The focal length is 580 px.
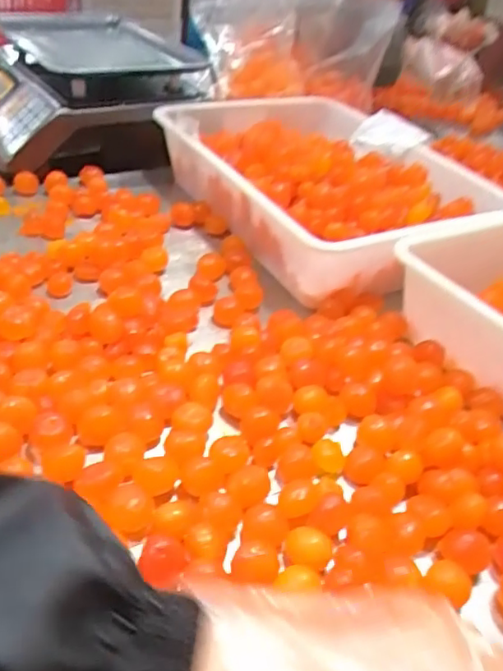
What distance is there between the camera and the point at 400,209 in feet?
2.175

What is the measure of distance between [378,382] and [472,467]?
0.349 feet

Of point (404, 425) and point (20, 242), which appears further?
point (20, 242)

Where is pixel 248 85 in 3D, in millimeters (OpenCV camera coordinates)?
(-5, -366, 866)

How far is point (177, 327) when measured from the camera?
1.790 ft

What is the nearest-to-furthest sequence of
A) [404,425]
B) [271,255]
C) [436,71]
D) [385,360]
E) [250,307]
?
[404,425] < [385,360] < [250,307] < [271,255] < [436,71]

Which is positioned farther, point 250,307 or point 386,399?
point 250,307

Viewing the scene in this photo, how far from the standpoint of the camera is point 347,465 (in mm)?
448

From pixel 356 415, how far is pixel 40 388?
0.870ft

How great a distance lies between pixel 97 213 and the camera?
743 mm

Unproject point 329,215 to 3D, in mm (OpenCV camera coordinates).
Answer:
(87, -133, 654)

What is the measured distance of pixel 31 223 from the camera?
27.63 inches

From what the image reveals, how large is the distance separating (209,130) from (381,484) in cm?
61.4

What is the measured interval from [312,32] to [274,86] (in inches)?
5.00

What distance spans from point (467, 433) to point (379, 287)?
0.222 meters

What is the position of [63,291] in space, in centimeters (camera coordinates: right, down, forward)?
(-19.8, -4.6, 60.8)

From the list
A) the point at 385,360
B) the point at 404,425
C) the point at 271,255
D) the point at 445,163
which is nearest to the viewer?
the point at 404,425

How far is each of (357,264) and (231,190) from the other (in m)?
0.192

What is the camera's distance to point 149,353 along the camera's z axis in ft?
1.707

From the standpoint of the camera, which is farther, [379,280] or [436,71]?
[436,71]

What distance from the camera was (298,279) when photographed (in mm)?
629

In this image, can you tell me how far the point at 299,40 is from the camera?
944 mm

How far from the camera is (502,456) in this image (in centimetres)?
45.6
